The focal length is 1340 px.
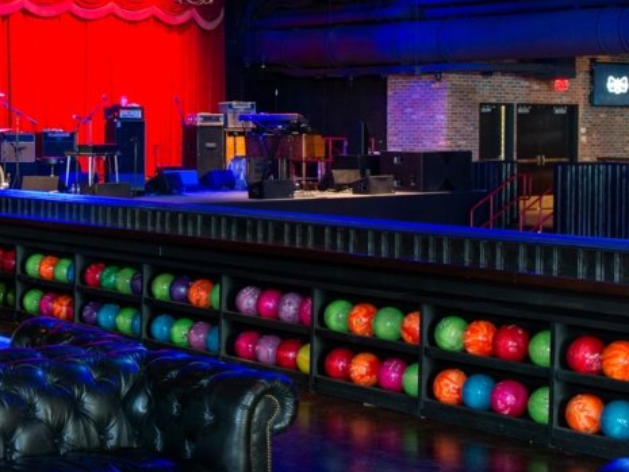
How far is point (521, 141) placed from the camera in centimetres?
1989

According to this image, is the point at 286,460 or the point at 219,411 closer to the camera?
the point at 219,411

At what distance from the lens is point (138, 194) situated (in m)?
13.1

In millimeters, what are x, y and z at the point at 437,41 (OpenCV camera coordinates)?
(1500, -2407, 16810)

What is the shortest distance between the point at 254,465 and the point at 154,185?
9.66 metres

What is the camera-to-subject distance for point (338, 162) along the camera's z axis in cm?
1571

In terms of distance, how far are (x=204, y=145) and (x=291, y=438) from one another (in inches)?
412

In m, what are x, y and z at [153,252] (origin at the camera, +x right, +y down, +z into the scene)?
(-0.99, 0.10, 8.28)

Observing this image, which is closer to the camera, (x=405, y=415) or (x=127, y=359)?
(x=127, y=359)

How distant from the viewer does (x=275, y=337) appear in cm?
755

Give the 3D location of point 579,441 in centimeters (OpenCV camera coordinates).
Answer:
(112, 88, 604)

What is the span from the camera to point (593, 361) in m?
6.02

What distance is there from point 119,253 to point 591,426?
3.60m

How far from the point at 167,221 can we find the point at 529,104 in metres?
12.7

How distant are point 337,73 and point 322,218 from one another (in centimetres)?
1195

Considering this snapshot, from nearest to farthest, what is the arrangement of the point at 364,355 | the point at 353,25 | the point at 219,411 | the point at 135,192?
1. the point at 219,411
2. the point at 364,355
3. the point at 135,192
4. the point at 353,25

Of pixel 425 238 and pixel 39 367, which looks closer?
pixel 39 367

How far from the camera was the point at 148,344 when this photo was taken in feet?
27.3

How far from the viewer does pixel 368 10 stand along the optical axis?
699 inches

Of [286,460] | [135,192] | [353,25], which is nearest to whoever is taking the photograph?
[286,460]

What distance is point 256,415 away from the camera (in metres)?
4.20

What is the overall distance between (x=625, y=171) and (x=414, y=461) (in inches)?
255

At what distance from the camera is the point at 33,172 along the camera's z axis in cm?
1330
